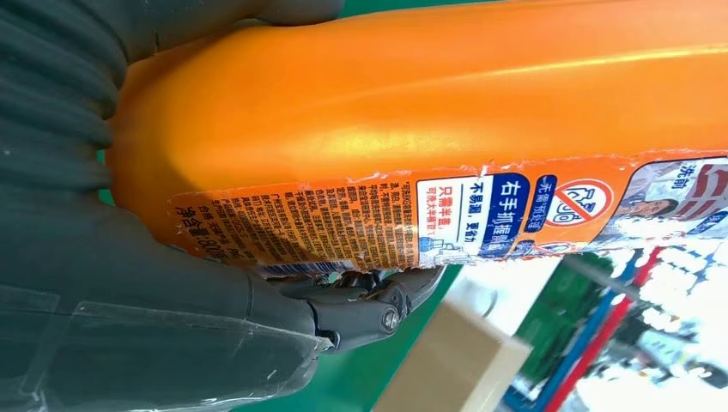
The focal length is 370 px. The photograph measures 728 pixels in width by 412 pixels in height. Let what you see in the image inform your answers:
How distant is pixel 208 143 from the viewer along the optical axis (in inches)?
3.93

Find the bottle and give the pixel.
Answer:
(447, 120)

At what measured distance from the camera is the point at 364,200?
11.2cm

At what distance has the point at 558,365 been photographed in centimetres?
153.1
